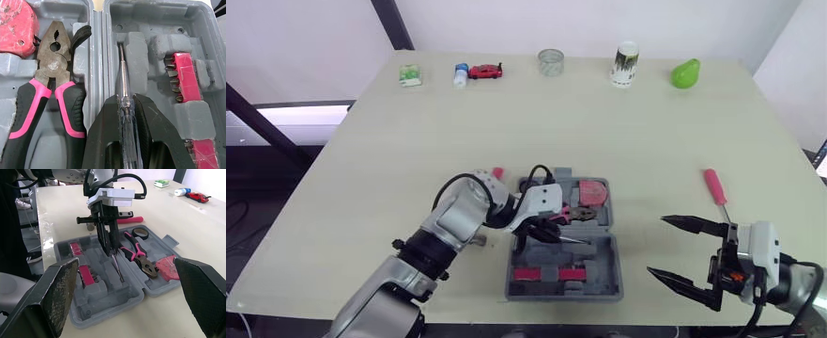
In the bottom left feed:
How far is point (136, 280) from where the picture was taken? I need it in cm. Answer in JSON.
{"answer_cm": 24.9}
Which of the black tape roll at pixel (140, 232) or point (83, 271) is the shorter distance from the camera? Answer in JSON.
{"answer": "point (83, 271)"}
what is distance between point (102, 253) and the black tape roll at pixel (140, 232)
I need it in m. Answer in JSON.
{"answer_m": 0.130}
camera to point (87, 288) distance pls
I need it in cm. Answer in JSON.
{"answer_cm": 23.5}
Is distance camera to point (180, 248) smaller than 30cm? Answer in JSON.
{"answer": false}
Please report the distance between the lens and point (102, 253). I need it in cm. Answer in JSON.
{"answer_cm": 30.8}
